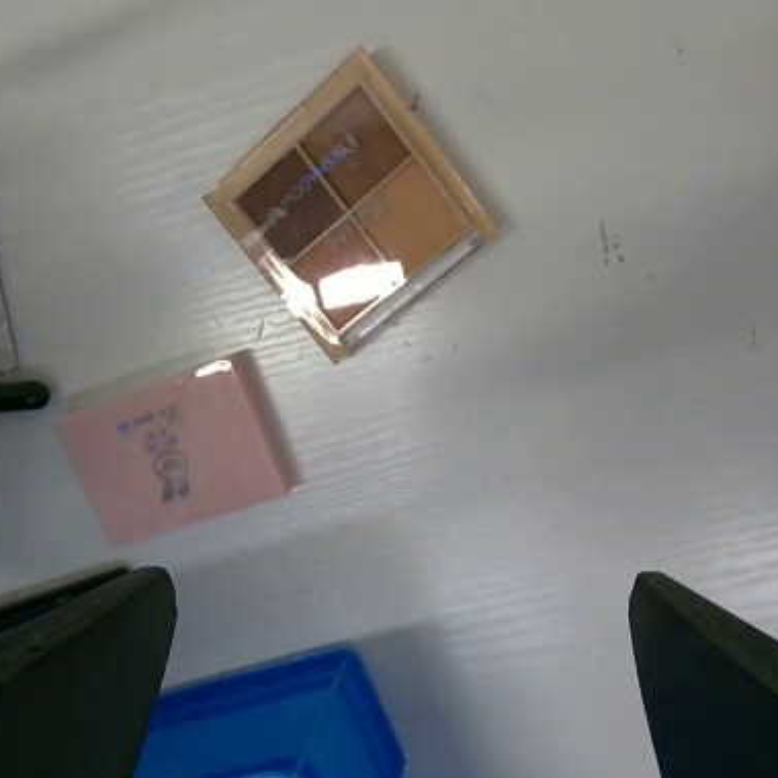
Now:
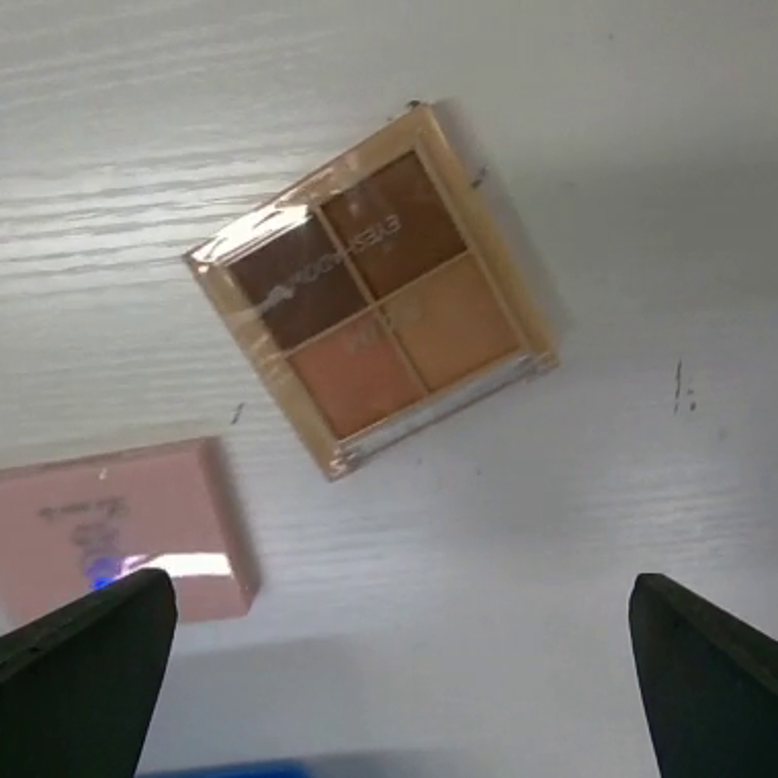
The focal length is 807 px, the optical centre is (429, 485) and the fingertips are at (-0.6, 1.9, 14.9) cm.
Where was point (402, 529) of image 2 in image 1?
[406, 408]
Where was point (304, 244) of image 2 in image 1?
[288, 172]
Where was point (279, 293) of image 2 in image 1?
[275, 214]
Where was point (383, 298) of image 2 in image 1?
[354, 206]
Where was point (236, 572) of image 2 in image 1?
[275, 462]
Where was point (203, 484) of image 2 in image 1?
[241, 391]
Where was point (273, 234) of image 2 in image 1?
[264, 168]
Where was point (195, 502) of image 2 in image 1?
[236, 403]
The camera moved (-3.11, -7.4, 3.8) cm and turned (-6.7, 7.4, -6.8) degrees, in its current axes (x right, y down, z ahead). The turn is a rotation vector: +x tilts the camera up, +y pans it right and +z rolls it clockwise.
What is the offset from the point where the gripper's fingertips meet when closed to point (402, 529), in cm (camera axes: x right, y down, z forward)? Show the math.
Match in image 1: (406, 408)
Lens distortion: small
With the camera's turn undone = (406, 408) rotated by (6.7, -7.4, 6.8) degrees = (315, 301)
Parallax in y = 301 - 529 = -228 px
Pixels from centre = 301 - 485 = -184 px
Depth = (focal length · move down - pixels from centre · move ahead) / parallax = (807 · (-7.4) - (-184) · 3.8) / (-228) = (-5971.8 - (-699.2)) / (-228) = -5272.6 / (-228) = 23.1 cm
Right of the camera = (x - centre x) · depth / focal length = (402 - 429) · 23.1 / 807 = -0.8 cm
Down from the camera = (y - centre y) · depth / focal length = (529 - 485) · 23.1 / 807 = 1.3 cm
Offset = (right, down, depth) - fingertips = (-0.8, 1.3, 23.1) - (-0.6, 1.9, 14.9) = (-0.2, -0.6, 8.2) cm
Would the fingertips close on that exact spot? no
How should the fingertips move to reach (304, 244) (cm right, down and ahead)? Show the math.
Match in image 1: (288, 172)
Lens distortion: small
With the camera's turn undone = (288, 172) rotated by (6.7, -7.4, 6.8) degrees = (214, 24)
Parallax in y = 24 - 244 = -220 px
Pixels from centre = 24 - 485 = -461 px
Depth = (focal length · move down - pixels from centre · move ahead) / parallax = (807 · (-7.4) - (-461) · 3.8) / (-220) = (-5971.8 - (-1751.8)) / (-220) = -4220 / (-220) = 19.2 cm
Right of the camera = (x - centre x) · depth / focal length = (304 - 429) · 19.2 / 807 = -3.0 cm
Down from the camera = (y - centre y) · depth / focal length = (244 - 485) · 19.2 / 807 = -5.7 cm
Offset = (right, down, depth) - fingertips = (-3.0, -5.7, 19.2) - (-0.6, 1.9, 14.9) = (-2.4, -7.6, 4.3) cm
Would the fingertips close on that exact spot? no
